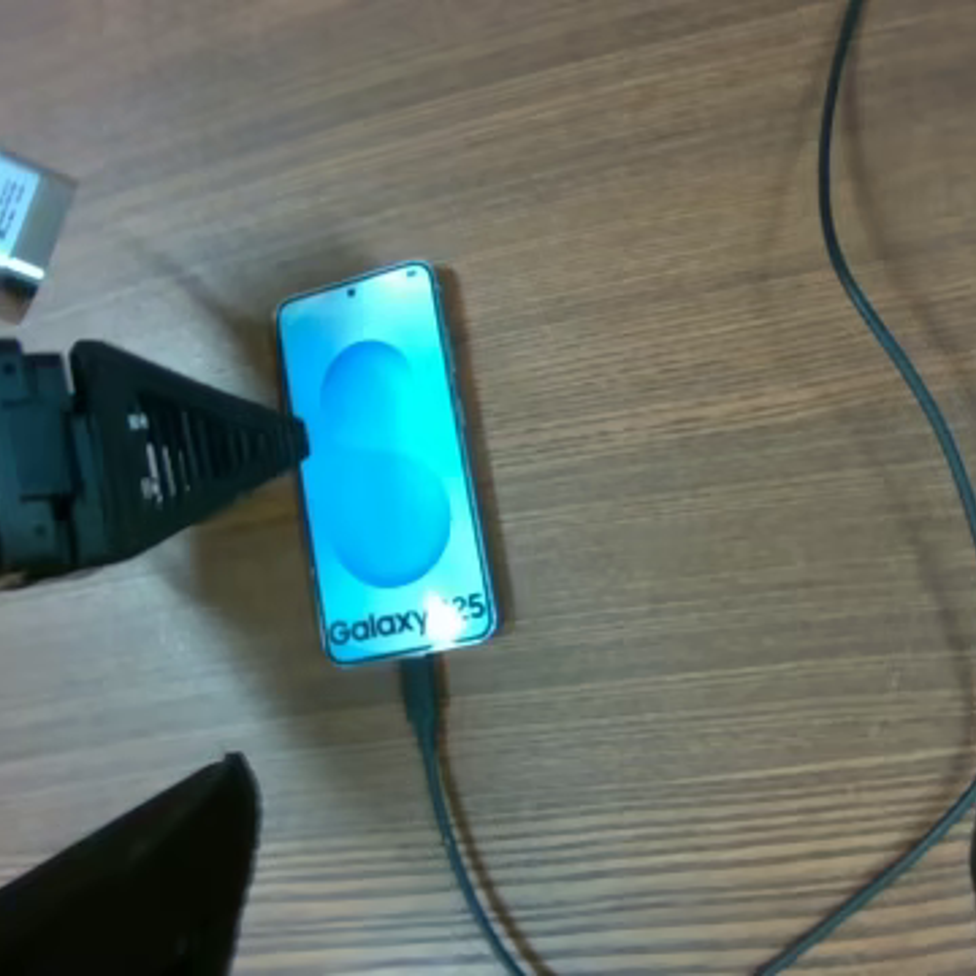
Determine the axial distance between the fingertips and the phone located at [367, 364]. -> 25.3 centimeters.
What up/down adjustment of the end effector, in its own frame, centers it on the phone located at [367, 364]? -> 2.6 centimeters down.
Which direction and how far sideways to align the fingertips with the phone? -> 9.6 centimeters to the left.
